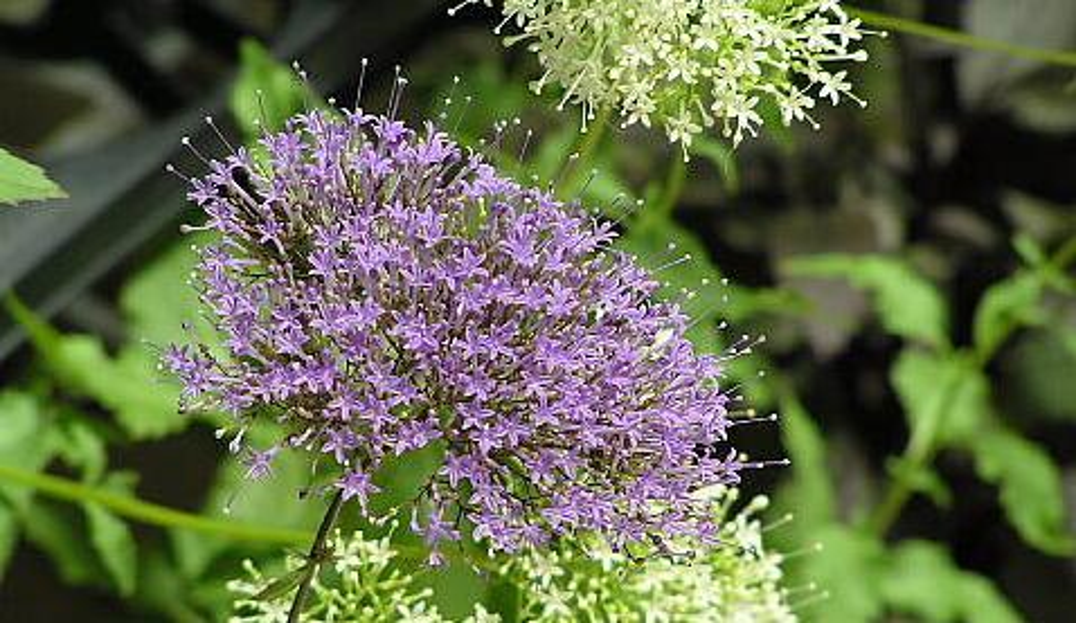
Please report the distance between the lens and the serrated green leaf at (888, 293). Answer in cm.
Roughly 55.9 centimetres.
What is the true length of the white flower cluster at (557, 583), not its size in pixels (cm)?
Roughly 6.7 centimetres.
